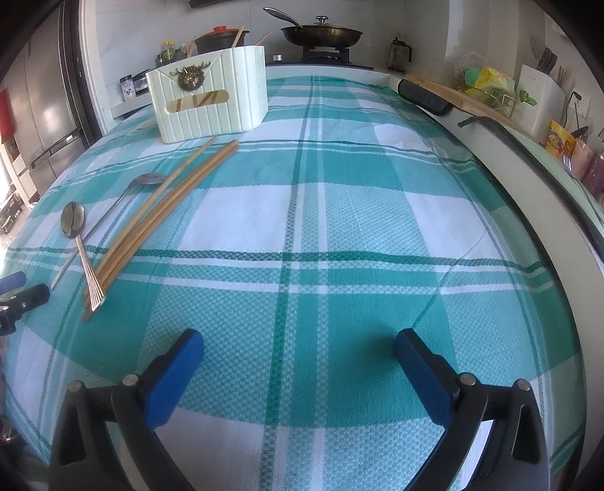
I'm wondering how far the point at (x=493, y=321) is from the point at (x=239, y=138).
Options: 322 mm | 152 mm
322 mm
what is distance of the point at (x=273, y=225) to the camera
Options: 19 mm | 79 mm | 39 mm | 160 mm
160 mm
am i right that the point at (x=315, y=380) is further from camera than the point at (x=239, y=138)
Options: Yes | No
No
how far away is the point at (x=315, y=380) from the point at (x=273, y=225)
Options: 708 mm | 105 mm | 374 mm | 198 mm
105 mm
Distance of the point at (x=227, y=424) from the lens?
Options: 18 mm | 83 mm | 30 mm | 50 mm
83 mm
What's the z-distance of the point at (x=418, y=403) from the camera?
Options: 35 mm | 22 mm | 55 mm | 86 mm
86 mm
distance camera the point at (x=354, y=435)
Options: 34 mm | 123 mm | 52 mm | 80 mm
80 mm
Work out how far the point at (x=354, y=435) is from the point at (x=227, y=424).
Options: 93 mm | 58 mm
58 mm
